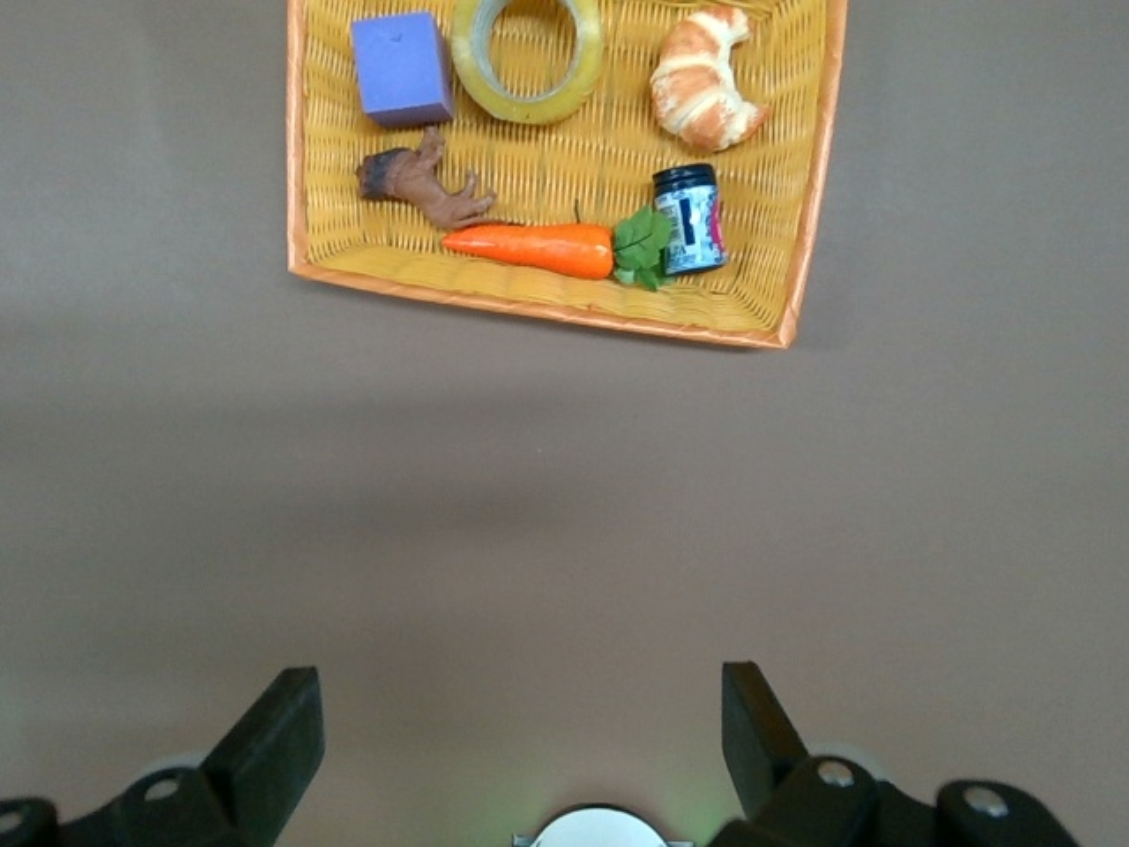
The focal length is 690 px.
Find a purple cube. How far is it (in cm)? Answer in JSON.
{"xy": [401, 53], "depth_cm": 49.0}
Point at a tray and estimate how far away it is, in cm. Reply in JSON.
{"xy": [590, 163], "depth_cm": 55.3}
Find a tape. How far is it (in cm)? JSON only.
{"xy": [477, 48], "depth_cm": 50.1}
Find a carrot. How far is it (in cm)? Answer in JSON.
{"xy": [567, 247], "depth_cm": 53.0}
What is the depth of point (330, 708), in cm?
64.7
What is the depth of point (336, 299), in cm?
57.8
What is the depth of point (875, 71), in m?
0.524
